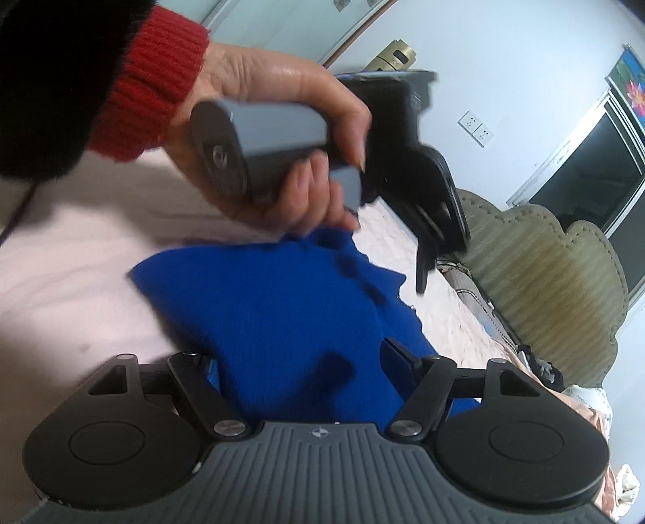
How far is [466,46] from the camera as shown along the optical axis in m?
1.058

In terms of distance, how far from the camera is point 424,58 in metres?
1.145

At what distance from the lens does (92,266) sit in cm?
11.4

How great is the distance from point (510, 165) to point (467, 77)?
0.490m

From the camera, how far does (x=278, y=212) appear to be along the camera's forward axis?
5.52 inches

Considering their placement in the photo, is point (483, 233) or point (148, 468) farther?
point (483, 233)

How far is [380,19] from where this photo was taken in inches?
44.09

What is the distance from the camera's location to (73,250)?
0.359 feet

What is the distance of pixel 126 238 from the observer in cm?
14.0

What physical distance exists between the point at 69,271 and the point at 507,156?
63.52 inches

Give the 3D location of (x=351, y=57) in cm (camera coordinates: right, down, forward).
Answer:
(16.8, -107.7, 123.6)

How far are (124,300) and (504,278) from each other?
1.596m

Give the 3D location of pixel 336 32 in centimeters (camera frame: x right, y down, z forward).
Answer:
(8.1, -109.8, 106.7)

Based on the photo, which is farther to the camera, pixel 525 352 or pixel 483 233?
pixel 483 233

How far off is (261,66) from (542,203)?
166.9cm

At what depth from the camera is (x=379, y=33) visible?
3.780 feet

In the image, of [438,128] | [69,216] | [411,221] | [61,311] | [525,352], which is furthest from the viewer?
[438,128]
